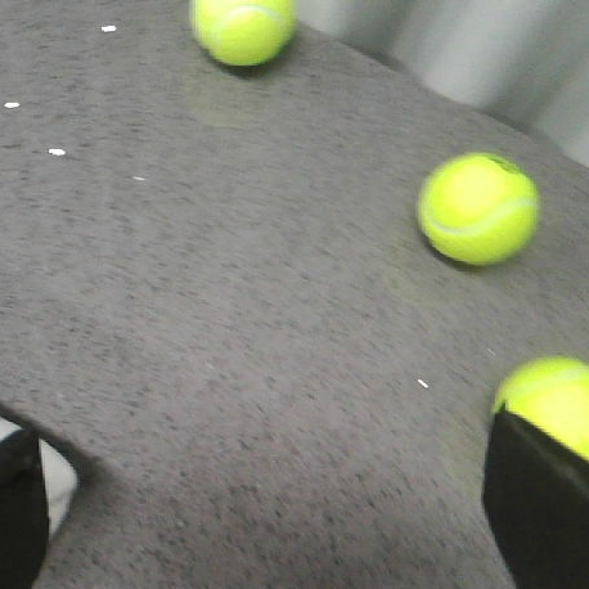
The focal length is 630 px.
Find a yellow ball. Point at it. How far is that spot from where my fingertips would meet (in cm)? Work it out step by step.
Where the fingertips would meet: at (270, 467), depth ≈ 11.7 cm
Yellow ball: at (477, 199), depth ≈ 36.9 cm
Ahead = object depth - fingertip depth = 36.9 - 11.7 = 25.2 cm
Right of the fingertips ≈ 12.6 cm
Down from the fingertips ≈ -8.6 cm
Distance = √(ahead² + right² + down²) = √(25.2² + 12.6² + (-8.6)²) = 29.5 cm
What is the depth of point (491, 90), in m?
0.477
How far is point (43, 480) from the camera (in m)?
0.110
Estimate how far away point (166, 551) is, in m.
0.303
